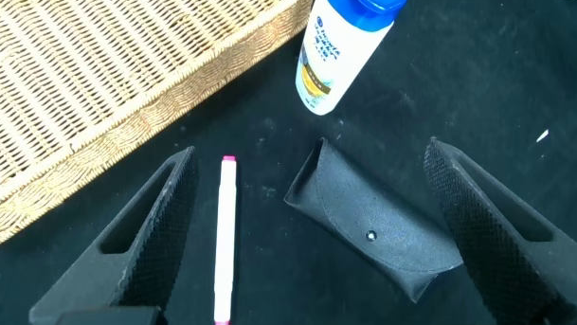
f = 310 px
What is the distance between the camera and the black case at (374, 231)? 27.2 cm.
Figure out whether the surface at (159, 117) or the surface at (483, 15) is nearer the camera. The surface at (159, 117).
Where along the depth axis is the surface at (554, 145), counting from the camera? 35.0 cm.
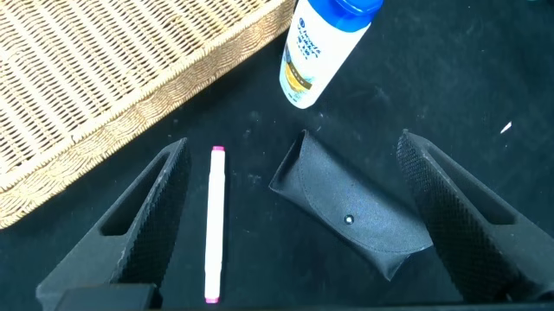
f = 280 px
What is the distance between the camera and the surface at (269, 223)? 29.3 cm.
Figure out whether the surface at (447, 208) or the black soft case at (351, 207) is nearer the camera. The surface at (447, 208).
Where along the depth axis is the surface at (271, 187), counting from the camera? 29.7 cm.
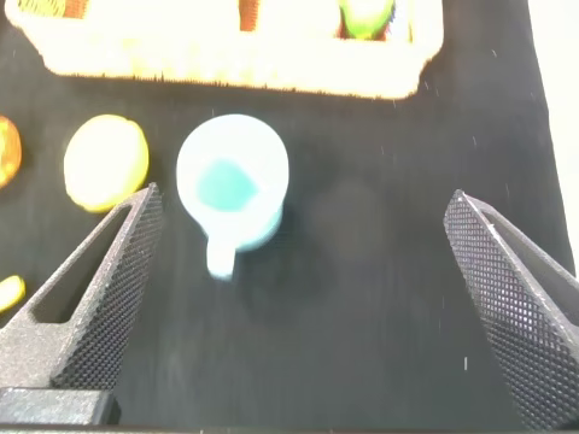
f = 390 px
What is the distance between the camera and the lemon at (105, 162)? 32.6 cm.
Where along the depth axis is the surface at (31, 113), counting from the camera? 38.8 cm.
